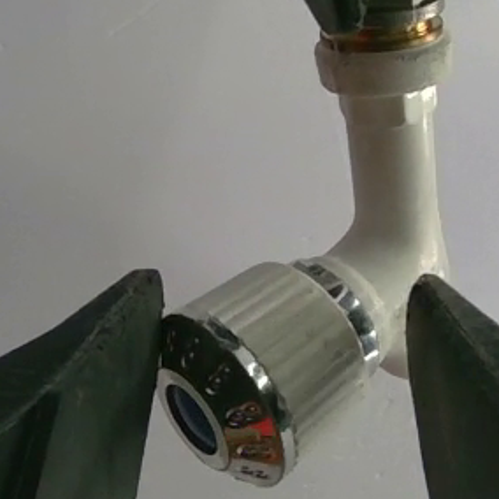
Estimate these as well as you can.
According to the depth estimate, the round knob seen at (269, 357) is 137mm from the camera.
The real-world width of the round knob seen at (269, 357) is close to 43mm.
